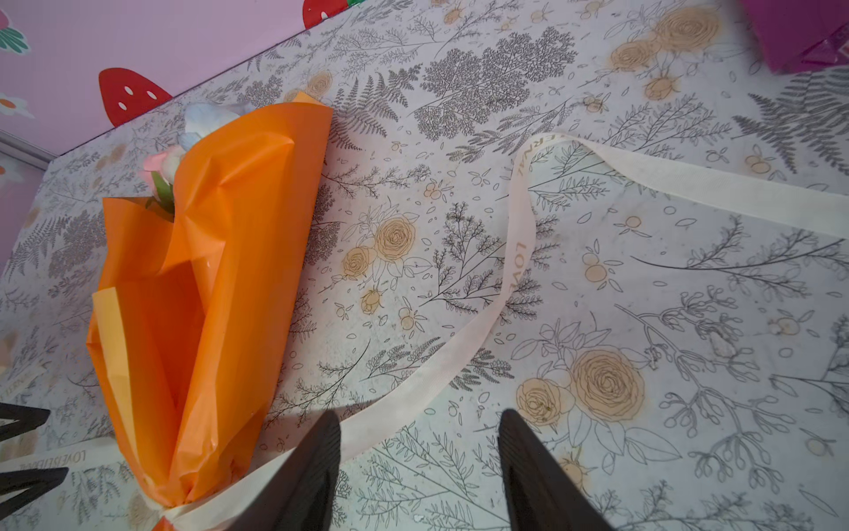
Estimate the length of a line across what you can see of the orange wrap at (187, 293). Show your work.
Actual span ≈ 15.8 cm
Endpoints: (102, 276), (291, 315)
Span in pixels = √((291 − 102)² + (315 − 276)²) = 193 px
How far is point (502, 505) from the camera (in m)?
0.18
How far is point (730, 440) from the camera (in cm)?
15.6
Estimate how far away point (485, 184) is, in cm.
25.2
